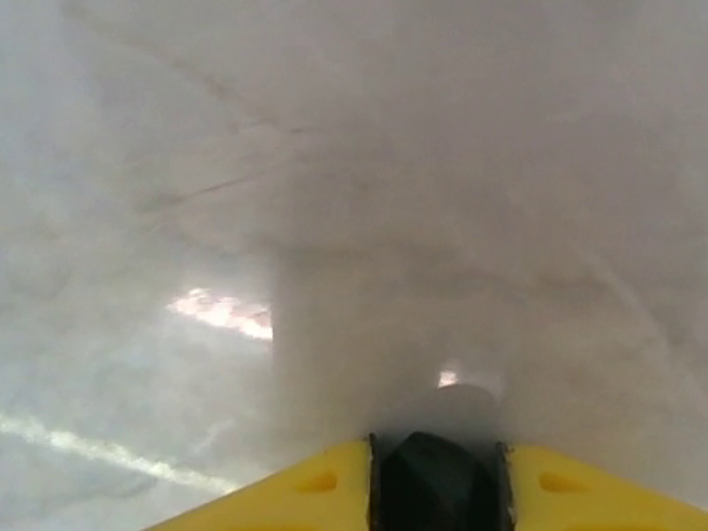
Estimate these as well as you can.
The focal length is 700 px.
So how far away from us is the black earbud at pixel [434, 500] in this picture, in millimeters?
Seen from the camera, the black earbud at pixel [434, 500] lies at a depth of 88 mm.

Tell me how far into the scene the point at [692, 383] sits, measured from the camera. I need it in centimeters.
In camera coordinates, the point at [692, 383] has a depth of 8.2 cm.

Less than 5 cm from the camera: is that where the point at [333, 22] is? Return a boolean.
False

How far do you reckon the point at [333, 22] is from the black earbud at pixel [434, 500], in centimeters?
The estimated distance from the black earbud at pixel [434, 500] to the point at [333, 22] is 5.8 cm.

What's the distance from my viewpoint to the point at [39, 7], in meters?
The point at [39, 7] appears at a camera distance of 0.075 m.

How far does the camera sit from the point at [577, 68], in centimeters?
The estimated depth of the point at [577, 68] from the camera is 6.8 cm.

